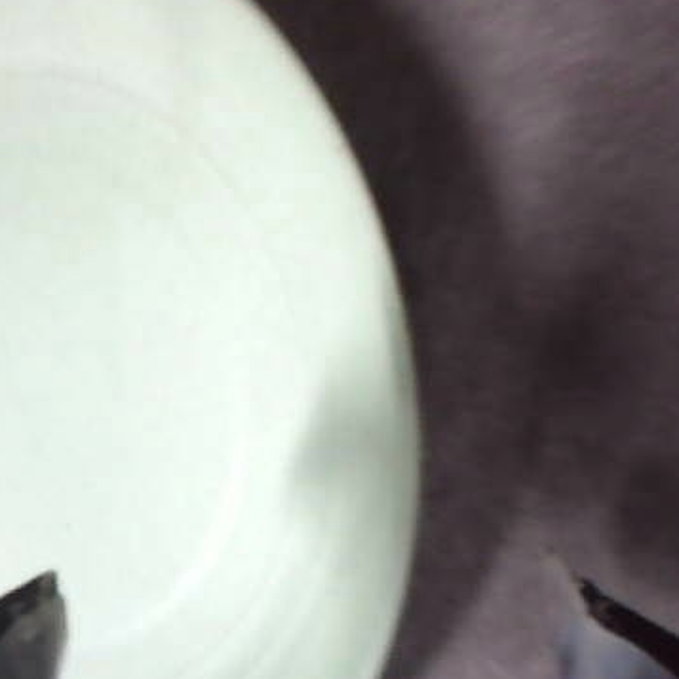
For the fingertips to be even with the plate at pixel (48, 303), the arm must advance 2.3 in.
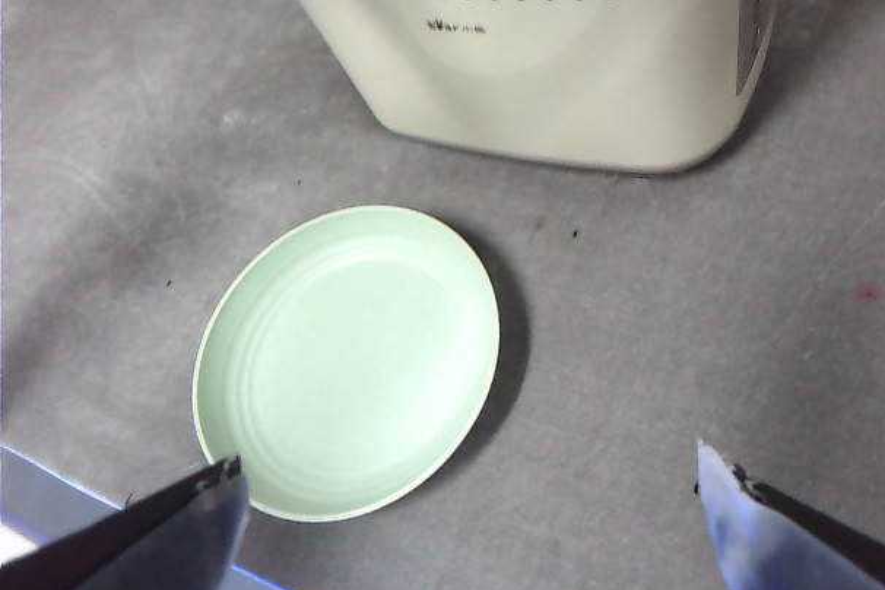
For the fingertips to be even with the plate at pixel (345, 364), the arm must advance 10.0 in.
